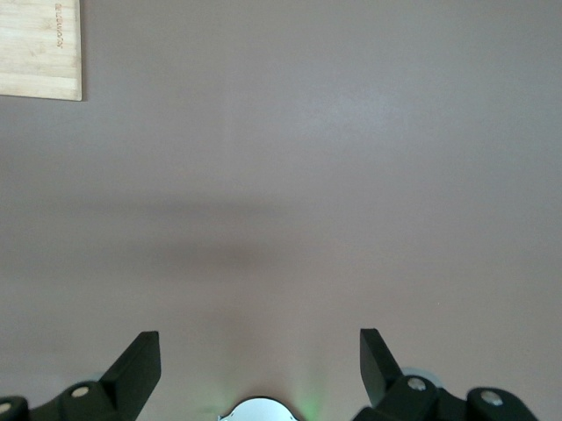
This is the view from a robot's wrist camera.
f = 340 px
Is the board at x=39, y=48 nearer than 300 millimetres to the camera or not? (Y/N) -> N.
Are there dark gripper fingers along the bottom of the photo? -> Yes, dark gripper fingers show at the bottom left and bottom right.
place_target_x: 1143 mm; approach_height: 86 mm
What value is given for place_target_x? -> The value given for place_target_x is 1143 mm.
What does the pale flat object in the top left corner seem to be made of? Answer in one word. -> Wood
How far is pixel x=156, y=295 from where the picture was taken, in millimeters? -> 684 millimetres.
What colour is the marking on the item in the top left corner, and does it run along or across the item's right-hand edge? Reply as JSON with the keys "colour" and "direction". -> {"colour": "reddish-brown", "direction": "along"}
